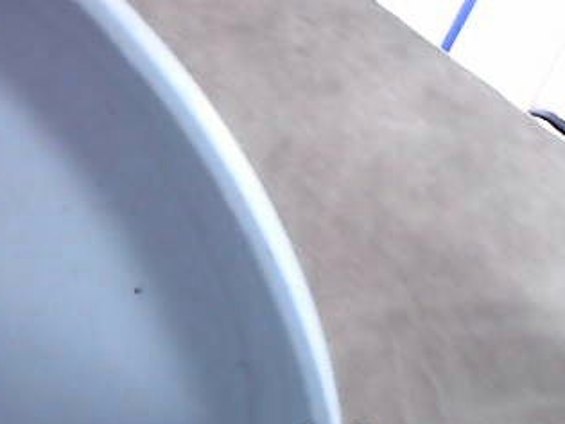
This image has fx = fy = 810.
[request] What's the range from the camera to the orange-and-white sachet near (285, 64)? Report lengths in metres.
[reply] not in this picture
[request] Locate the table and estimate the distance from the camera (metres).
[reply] (517, 306), 0.587 meters
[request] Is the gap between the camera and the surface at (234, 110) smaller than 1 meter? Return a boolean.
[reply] true
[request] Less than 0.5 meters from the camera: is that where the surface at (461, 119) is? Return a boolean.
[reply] false
